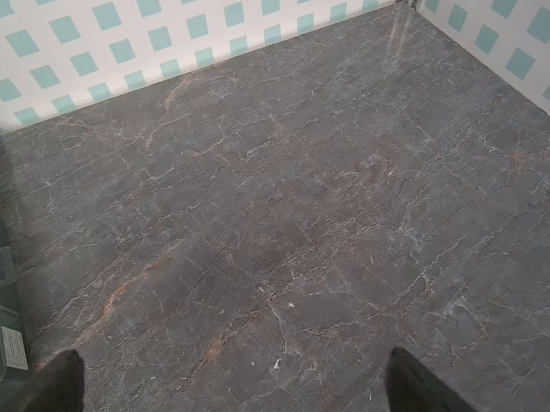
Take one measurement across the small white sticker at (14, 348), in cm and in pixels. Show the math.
Real size ≈ 3.3 cm
Edges: (11, 329), (17, 368)
Size in pixels = √((17 − 11)² + (368 − 329)²) = 39 px
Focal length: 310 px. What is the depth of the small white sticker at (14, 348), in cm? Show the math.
Distance from the camera = focal length × real size ÷ size in pixels = 310 × 3.3 ÷ 39 = 26.2 cm
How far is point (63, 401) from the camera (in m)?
0.083
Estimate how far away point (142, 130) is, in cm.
43.3
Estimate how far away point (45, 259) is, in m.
0.346
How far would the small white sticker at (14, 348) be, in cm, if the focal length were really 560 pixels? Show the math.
Distance from the camera = focal length × real size ÷ size in pixels = 560 × 3.3 ÷ 39 = 47.4 cm
